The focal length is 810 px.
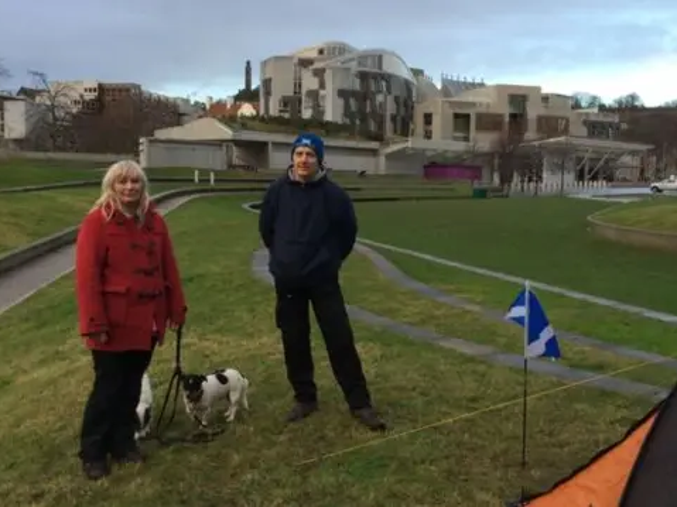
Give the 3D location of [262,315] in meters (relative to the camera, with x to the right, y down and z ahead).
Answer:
(-0.90, 0.73, 9.57)

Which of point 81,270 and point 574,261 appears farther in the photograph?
point 574,261

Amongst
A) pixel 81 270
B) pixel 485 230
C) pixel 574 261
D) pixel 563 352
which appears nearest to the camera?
pixel 81 270

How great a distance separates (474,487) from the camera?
4.64 m

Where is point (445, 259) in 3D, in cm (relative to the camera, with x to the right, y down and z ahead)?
(224, 12, 1696)

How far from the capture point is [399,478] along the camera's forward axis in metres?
4.78

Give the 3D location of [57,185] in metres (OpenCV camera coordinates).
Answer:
(-11.70, -2.82, 33.86)

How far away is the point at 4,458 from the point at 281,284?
2.15m

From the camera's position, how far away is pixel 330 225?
5.43 metres

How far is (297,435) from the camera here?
5445 millimetres

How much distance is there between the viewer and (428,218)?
98.1ft

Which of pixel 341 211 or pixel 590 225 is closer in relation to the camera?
pixel 341 211

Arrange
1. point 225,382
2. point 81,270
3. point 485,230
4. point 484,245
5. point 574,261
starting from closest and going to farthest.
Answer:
point 81,270 < point 225,382 < point 574,261 < point 484,245 < point 485,230

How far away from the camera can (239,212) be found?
2873 cm

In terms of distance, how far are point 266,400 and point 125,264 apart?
198cm

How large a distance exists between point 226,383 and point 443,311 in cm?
476

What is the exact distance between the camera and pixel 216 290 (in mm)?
11444

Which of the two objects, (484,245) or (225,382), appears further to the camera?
(484,245)

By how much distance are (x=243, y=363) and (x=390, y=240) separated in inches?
546

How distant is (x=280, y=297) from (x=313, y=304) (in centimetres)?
23

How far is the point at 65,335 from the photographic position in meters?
9.40

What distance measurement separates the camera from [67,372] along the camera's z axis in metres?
7.60

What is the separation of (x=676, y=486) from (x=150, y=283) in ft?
9.84
